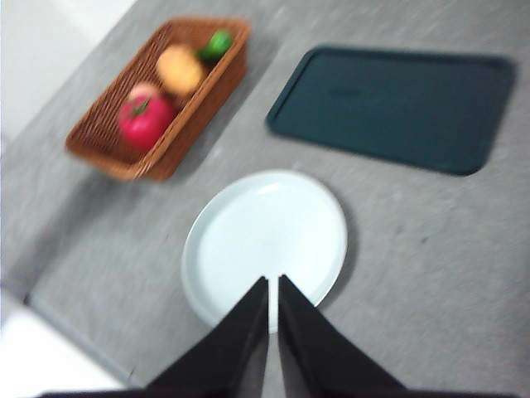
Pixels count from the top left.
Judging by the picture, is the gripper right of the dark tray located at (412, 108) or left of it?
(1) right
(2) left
2
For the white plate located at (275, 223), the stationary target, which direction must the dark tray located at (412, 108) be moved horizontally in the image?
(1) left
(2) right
1
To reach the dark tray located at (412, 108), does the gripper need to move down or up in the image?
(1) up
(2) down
1
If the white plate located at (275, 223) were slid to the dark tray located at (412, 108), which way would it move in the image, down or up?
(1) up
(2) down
1
